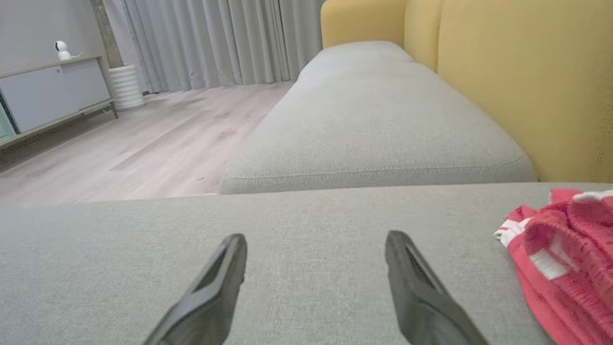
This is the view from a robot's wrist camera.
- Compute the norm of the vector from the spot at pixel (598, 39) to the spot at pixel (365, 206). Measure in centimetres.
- About 40.9 centimetres
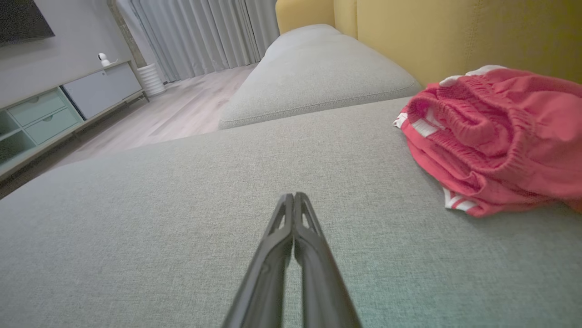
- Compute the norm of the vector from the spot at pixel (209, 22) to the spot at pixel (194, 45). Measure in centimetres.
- About 41.2 centimetres
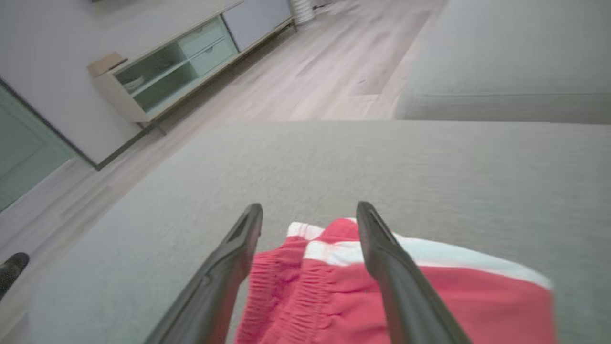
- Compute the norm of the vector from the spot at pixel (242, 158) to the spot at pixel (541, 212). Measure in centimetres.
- About 34.2 centimetres
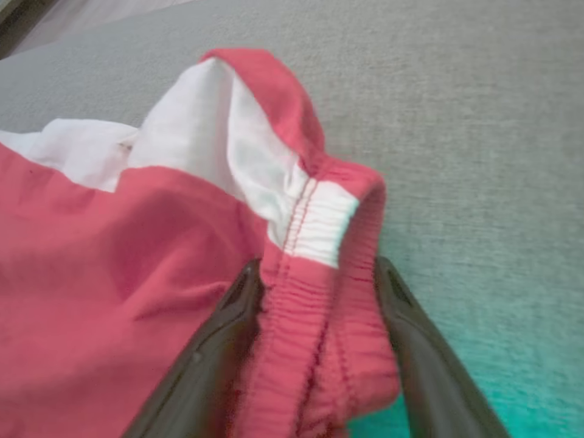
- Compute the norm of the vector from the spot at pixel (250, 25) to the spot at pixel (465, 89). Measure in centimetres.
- About 14.4 centimetres
